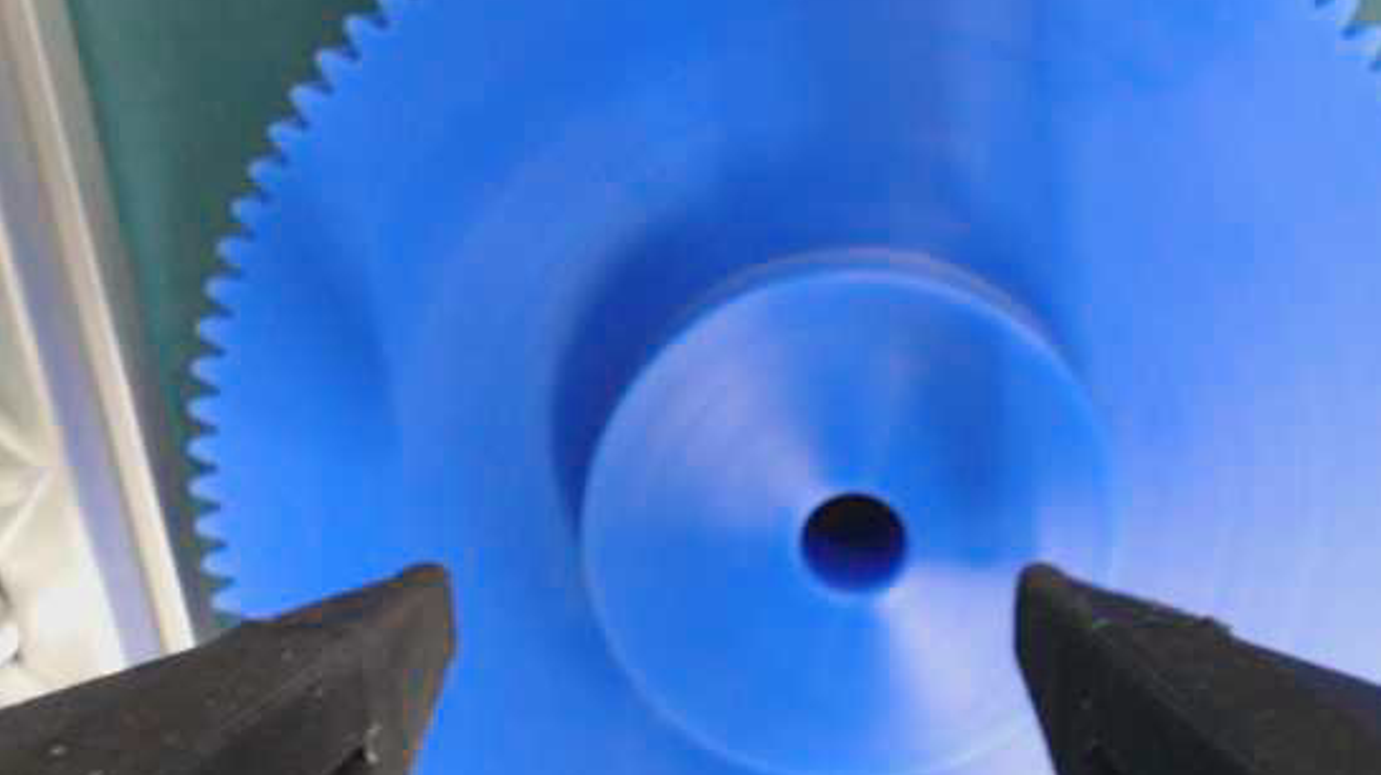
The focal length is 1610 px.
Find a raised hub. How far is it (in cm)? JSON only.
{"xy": [850, 520], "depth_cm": 19.1}
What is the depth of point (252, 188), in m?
0.192
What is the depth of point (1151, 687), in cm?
12.4
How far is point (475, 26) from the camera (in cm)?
17.3
